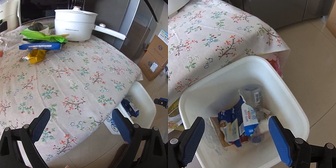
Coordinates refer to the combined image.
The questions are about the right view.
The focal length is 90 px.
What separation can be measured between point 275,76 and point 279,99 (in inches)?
2.44

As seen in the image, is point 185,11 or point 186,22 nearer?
point 186,22

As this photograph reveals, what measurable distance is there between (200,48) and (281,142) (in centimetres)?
21.4

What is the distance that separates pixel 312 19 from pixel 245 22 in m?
0.83

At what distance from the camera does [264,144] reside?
38.0 centimetres

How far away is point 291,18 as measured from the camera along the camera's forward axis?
569mm

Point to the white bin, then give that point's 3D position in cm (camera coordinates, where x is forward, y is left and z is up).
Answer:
(283,95), at (23.3, -6.8, -2.4)

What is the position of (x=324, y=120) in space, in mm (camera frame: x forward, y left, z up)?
(426, -355, -168)

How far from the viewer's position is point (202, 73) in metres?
0.20

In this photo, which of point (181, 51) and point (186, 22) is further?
point (186, 22)

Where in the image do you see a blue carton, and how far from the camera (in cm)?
(237, 120), 34.6 cm

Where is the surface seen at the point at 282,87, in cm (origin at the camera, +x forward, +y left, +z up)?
(22.3, -6.4, -0.7)

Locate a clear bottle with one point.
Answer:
[254,97]

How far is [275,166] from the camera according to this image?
364 millimetres

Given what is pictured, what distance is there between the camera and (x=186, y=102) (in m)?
0.22

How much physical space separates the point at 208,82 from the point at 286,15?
0.58 m

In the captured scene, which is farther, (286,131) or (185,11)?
(185,11)

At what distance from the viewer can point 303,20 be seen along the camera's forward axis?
0.70 meters

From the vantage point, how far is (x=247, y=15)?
0.806 feet

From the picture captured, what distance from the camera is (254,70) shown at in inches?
10.80
